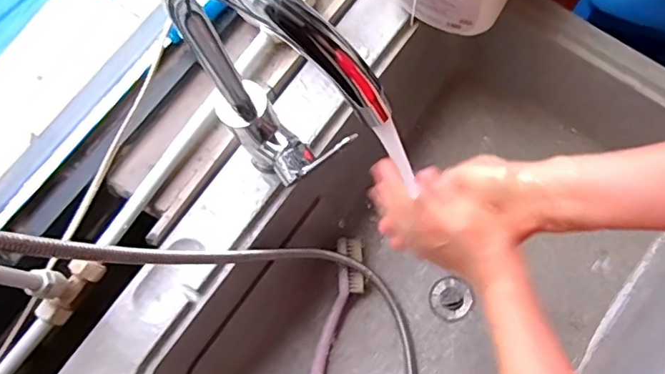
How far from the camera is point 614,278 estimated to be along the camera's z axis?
69.6 centimetres

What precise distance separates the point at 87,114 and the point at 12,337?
0.27 metres

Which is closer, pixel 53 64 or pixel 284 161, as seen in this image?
pixel 284 161

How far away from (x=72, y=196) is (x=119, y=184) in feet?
0.17

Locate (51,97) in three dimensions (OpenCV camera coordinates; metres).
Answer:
(-0.336, -0.105, 0.706)

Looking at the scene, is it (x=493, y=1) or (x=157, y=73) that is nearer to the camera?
(x=493, y=1)

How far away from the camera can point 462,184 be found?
1.461 ft

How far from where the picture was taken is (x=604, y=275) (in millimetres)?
702

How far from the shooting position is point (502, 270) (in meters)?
0.41

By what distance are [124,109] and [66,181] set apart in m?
0.10

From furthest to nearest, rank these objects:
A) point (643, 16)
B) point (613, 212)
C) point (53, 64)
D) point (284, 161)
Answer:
point (53, 64) → point (643, 16) → point (284, 161) → point (613, 212)

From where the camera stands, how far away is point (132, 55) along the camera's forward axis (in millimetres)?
632

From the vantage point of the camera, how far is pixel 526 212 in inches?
16.57

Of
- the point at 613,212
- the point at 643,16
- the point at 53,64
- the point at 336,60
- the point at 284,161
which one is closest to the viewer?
the point at 336,60

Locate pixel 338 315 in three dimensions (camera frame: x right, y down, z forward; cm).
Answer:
(1.1, 18.2, 73.5)

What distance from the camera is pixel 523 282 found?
1.305 ft

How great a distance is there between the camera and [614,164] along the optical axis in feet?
1.22

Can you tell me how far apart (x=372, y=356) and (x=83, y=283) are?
0.38 m

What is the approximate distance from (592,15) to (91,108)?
0.60 m

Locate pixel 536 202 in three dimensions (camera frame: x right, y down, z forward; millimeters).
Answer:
(168, 13, 412)

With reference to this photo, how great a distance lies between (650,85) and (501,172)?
0.983ft

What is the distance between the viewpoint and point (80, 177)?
2.069 feet

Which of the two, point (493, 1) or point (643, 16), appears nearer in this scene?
point (493, 1)
